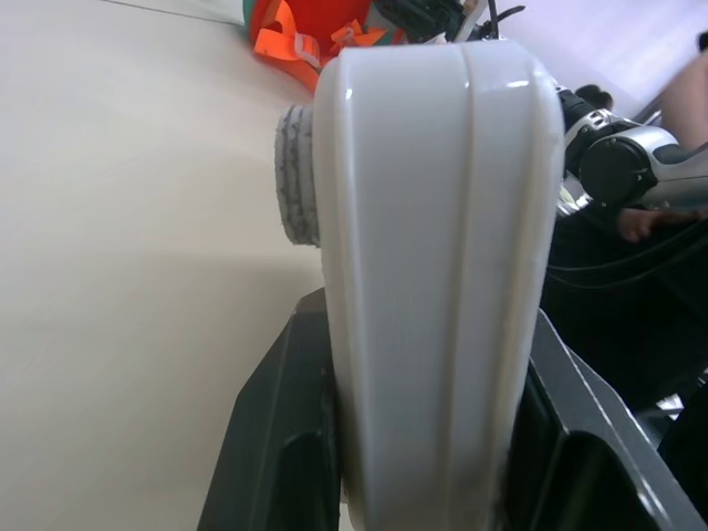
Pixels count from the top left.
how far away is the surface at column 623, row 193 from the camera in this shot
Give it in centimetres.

35.0 cm

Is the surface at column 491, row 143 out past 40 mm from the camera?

yep

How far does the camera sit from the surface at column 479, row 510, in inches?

2.5 in

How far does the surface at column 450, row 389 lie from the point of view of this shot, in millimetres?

58 mm

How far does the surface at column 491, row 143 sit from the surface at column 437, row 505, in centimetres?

5.1 cm

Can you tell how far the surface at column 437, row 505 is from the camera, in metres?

0.063 m

